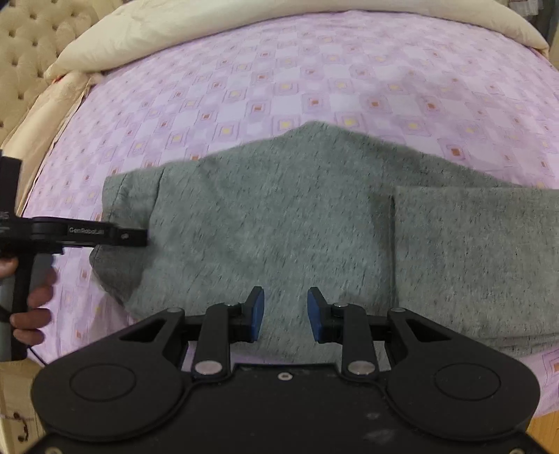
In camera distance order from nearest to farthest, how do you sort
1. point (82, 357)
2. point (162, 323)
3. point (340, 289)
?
point (82, 357) → point (162, 323) → point (340, 289)

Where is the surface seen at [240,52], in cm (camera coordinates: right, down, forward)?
(-9.8, -39.3, 45.7)

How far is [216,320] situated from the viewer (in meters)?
0.08

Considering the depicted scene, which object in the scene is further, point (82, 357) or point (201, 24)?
point (201, 24)

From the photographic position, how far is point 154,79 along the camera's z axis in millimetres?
496

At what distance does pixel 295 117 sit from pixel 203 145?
5.08 inches

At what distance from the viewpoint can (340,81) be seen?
344mm

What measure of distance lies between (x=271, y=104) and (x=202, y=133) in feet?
0.35

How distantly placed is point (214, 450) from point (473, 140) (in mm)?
386

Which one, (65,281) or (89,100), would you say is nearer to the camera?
(65,281)

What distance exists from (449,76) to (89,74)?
1.08 meters

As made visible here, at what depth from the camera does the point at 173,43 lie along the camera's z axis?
55.8 cm

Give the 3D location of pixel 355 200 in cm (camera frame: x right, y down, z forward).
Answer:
(6.9, -3.3, 24.8)

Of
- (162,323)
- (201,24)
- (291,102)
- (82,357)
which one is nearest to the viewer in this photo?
(82,357)

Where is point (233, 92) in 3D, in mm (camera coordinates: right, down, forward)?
(-86, -232, 375)

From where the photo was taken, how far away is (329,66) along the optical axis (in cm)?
37.2

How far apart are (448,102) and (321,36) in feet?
1.03

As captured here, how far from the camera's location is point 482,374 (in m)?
0.04

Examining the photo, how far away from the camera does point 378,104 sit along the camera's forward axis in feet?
1.00

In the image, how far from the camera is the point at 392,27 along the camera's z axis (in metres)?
0.43

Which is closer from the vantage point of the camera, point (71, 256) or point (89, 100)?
point (71, 256)

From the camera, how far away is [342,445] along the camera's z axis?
0.04m

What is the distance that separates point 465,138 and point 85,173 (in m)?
0.64
